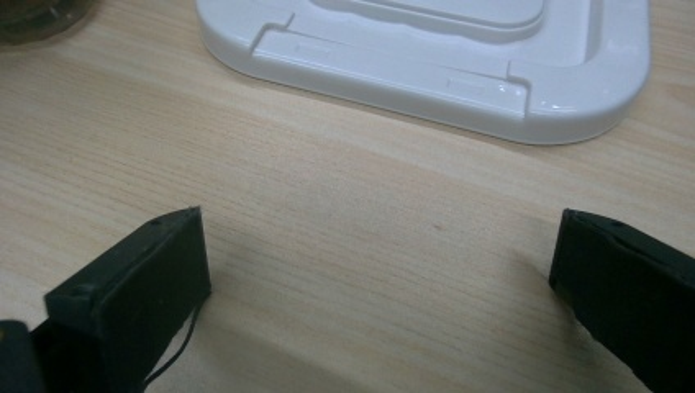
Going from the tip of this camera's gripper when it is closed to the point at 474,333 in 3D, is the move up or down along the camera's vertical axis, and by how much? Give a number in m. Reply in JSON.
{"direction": "down", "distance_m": 0.028}

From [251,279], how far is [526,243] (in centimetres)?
7.8

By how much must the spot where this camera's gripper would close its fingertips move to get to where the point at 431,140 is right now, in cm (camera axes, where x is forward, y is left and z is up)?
(0.6, -1.9, 2.5)

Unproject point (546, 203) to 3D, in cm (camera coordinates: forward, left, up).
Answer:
(10.7, -6.0, -0.2)

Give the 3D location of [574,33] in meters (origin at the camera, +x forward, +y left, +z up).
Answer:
(0.133, -0.085, 0.061)

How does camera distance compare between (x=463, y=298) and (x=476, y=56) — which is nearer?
(x=463, y=298)

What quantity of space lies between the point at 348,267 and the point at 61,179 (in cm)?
9.5

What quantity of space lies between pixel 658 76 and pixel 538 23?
4.9 centimetres

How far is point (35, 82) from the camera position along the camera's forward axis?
0.130 m

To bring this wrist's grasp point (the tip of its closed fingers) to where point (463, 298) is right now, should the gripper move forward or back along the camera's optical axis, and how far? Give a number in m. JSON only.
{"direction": "back", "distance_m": 0.018}

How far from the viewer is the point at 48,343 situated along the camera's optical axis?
4.9 centimetres

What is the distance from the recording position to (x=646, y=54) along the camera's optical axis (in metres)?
0.120

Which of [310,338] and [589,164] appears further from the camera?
[589,164]

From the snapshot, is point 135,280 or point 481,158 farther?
point 481,158

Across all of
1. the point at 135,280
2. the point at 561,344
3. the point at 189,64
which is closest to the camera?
the point at 135,280

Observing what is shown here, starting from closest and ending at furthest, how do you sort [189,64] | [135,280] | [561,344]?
[135,280]
[561,344]
[189,64]

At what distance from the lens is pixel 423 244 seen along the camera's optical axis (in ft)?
0.331

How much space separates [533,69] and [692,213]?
6.3 cm

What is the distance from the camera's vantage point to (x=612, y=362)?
8.7cm

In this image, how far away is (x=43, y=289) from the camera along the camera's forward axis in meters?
0.096

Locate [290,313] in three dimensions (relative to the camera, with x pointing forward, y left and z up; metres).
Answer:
(0.093, 0.015, -0.031)

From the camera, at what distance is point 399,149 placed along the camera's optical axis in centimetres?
11.6

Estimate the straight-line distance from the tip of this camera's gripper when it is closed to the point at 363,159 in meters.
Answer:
0.019

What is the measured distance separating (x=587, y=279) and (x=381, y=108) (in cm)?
7.9

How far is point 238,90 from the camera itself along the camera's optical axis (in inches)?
5.04

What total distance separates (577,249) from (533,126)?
0.166ft

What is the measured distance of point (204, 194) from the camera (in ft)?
0.357
